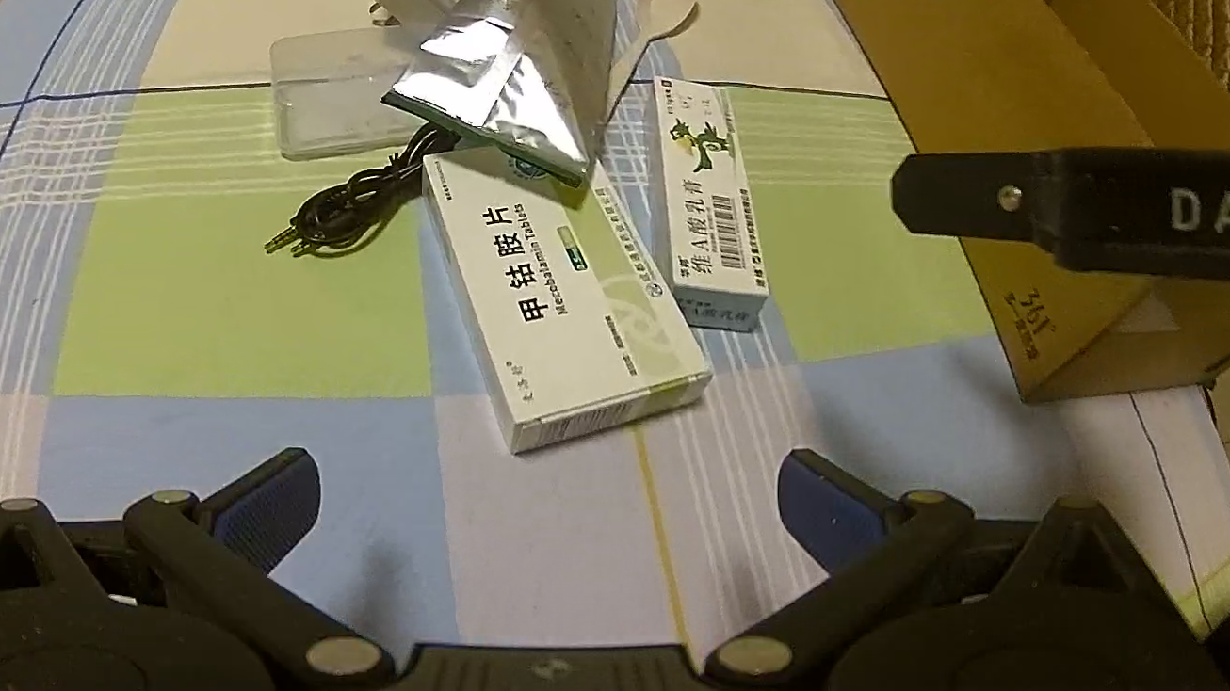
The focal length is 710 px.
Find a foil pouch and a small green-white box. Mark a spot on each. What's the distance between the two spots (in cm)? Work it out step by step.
Foil pouch: pixel (513, 70), depth ≈ 27.5 cm
Small green-white box: pixel (581, 333), depth ≈ 23.9 cm
Offset in the image plane ≈ 10.6 cm
Depth offset = 27.5 - 23.9 = 3.6 cm
Straight-line distance = sqrt(offset in the image plane^2 + depth offset^2) = sqrt(10.6^2 + 3.6^2) = 11.2 cm
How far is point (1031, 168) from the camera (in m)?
0.120
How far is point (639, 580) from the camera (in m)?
0.217
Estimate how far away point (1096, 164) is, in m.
0.096
